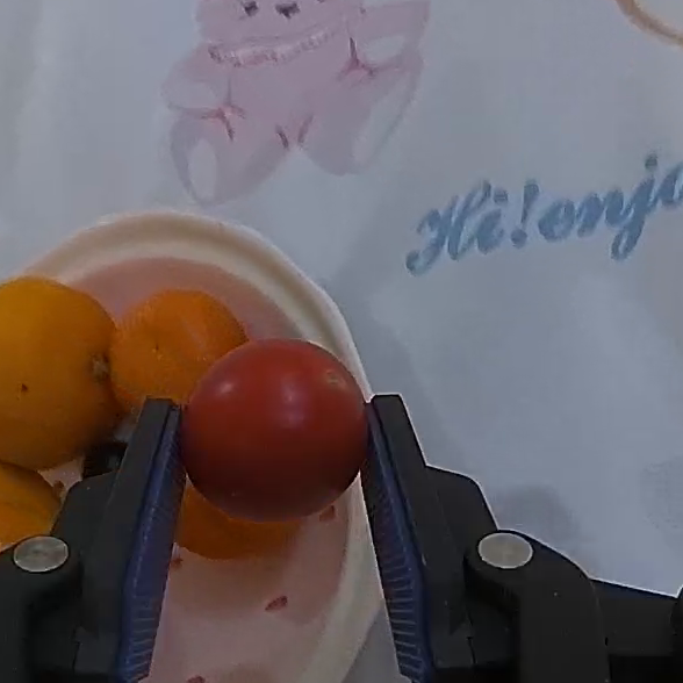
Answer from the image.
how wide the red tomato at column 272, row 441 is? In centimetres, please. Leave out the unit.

2.9

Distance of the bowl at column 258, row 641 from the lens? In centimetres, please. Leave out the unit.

18.7

